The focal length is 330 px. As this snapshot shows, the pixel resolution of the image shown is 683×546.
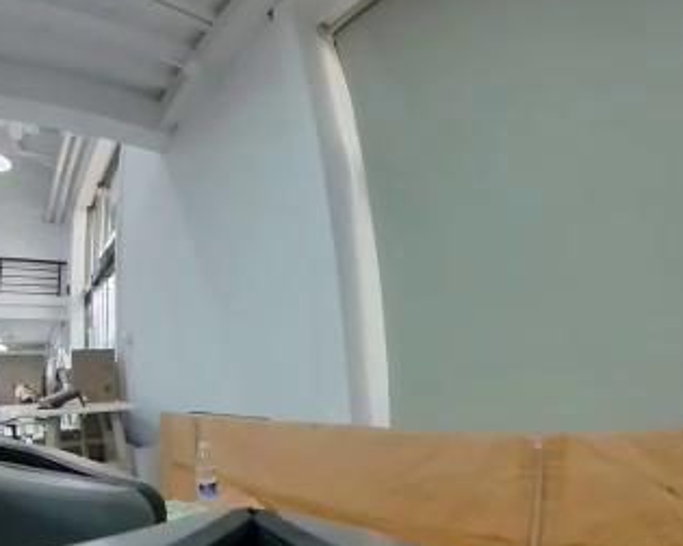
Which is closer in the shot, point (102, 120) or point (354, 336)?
point (354, 336)

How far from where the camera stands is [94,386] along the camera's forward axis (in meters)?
1.956

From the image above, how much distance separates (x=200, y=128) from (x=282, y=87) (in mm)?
705

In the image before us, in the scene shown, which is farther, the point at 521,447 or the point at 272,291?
the point at 272,291

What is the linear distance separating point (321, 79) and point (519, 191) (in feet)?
2.753

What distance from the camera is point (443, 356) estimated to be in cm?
90.5

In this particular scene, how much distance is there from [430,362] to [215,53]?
183.9cm

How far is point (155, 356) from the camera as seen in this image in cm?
175.5

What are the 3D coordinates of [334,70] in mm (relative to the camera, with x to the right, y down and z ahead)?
(2, -855, 1357)

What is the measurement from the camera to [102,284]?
4.206 metres

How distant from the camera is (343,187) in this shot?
110.4cm

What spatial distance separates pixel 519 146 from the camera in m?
0.888

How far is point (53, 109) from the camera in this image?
1.429 m

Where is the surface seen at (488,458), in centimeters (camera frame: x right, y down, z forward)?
(30.7, 34.3, 57.2)

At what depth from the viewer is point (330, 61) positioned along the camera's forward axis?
136.4 cm

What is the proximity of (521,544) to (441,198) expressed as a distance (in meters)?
0.885
